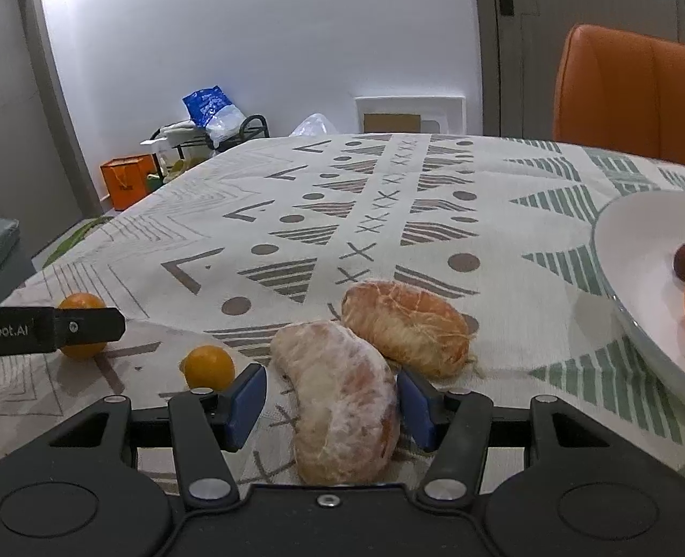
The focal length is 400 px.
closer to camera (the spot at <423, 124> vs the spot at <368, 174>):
the spot at <368, 174>
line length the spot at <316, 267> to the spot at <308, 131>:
147.3 centimeters
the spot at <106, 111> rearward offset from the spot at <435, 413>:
201.2 centimeters
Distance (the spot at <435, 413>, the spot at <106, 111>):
276.9 centimeters
